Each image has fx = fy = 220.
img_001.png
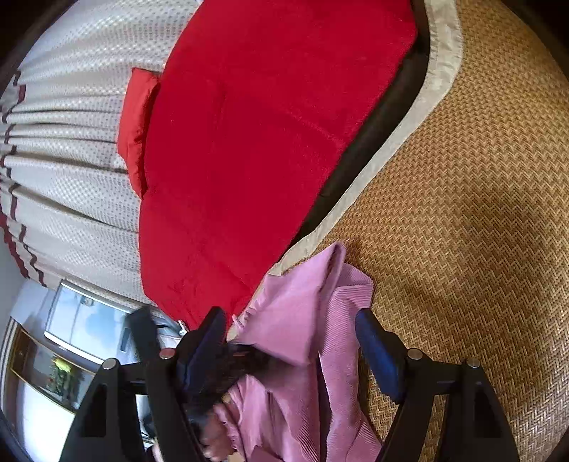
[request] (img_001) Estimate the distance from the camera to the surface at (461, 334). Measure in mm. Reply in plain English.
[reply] Roughly 104 mm from the viewpoint.
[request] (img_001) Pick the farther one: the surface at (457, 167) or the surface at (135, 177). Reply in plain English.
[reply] I'd go with the surface at (135, 177).
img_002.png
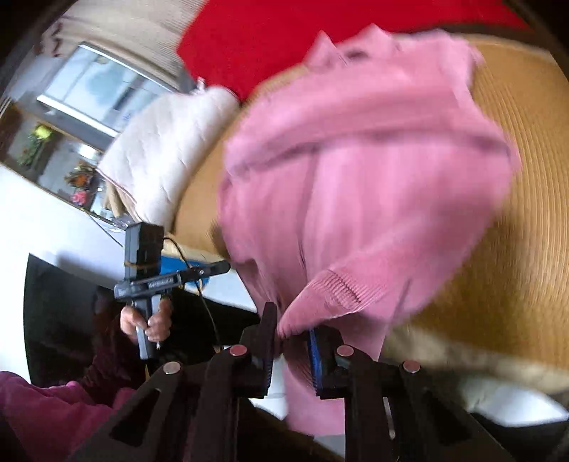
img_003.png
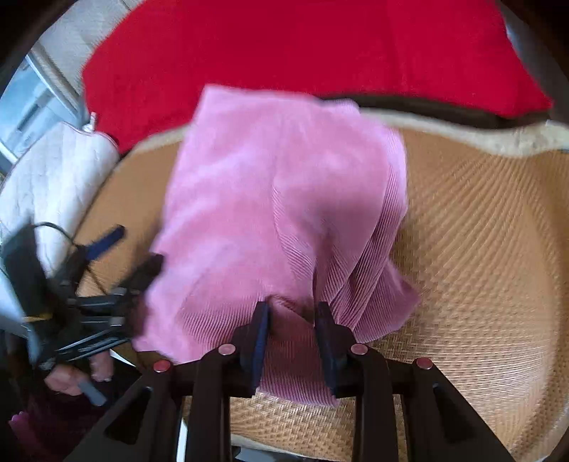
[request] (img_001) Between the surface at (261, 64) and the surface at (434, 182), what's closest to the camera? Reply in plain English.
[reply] I'd say the surface at (434, 182).
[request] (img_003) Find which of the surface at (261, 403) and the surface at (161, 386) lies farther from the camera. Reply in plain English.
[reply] It's the surface at (261, 403).
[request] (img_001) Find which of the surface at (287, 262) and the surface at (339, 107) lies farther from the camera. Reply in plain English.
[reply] The surface at (287, 262) is more distant.
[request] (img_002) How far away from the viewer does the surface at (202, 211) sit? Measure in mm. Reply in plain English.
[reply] 427 mm or so.
